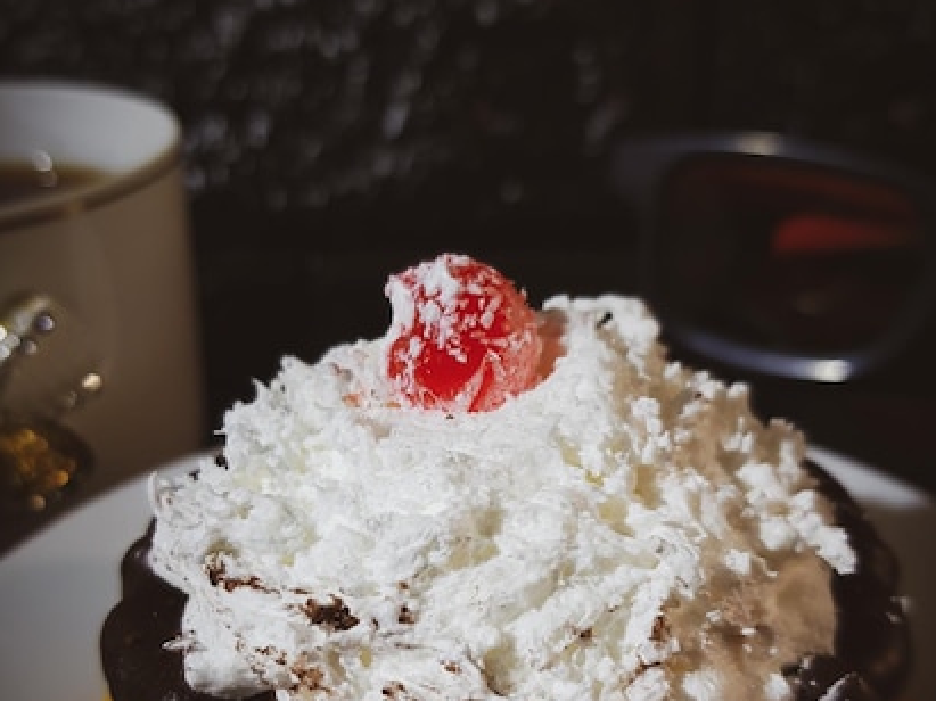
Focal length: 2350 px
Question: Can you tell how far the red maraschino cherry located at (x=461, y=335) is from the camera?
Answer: The camera's distance to the red maraschino cherry located at (x=461, y=335) comes out to 0.282m.

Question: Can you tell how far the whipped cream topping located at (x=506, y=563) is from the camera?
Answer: The camera's distance to the whipped cream topping located at (x=506, y=563) comes out to 0.265m.

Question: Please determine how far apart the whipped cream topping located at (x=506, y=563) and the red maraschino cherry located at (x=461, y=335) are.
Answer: As the crow flies, the whipped cream topping located at (x=506, y=563) to the red maraschino cherry located at (x=461, y=335) is 0.033m.

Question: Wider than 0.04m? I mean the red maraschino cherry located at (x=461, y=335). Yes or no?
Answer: no

